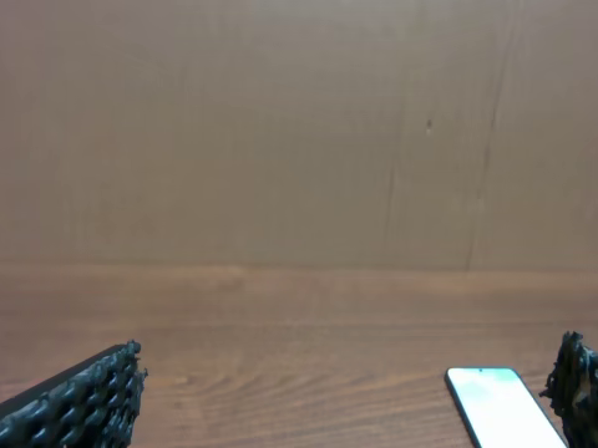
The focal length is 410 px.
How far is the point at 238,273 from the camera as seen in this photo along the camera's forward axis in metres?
0.620

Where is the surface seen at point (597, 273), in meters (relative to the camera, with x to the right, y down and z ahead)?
(0.507, 0.084, 0.641)

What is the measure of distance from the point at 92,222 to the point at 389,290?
44.9 centimetres

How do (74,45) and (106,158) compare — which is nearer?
(74,45)

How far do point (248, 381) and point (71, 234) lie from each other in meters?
0.395

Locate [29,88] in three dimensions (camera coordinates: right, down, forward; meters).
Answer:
(-0.356, -0.180, 0.568)

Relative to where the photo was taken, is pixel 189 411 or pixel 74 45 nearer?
pixel 189 411

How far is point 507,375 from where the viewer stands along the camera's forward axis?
15.57 inches

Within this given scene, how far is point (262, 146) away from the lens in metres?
0.593

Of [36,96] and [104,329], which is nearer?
[104,329]

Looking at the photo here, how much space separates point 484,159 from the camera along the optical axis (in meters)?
0.604

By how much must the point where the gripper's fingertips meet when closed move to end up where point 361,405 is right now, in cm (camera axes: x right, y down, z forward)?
(5.1, 13.4, 27.6)

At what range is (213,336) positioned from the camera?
1.541ft

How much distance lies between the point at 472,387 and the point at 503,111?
410 mm

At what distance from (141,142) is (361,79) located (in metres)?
0.323

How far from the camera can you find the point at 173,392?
15.25 inches

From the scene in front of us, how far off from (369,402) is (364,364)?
0.181ft

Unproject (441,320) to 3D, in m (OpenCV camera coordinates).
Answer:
(0.183, 0.124, 0.504)

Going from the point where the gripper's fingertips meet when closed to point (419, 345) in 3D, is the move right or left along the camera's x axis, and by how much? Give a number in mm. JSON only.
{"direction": "right", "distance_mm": 131}

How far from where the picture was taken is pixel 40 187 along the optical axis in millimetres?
611

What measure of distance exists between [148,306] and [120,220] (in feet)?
0.543

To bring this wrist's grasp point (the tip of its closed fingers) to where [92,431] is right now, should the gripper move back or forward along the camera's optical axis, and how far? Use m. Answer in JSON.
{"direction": "back", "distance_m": 0.017}

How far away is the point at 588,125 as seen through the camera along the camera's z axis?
58.8 cm

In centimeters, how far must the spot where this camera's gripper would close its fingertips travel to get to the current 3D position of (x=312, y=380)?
33.2

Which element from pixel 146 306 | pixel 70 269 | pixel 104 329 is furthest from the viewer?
pixel 70 269

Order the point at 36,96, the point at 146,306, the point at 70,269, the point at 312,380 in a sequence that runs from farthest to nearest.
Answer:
the point at 70,269 → the point at 36,96 → the point at 146,306 → the point at 312,380

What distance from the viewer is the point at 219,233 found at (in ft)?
2.080
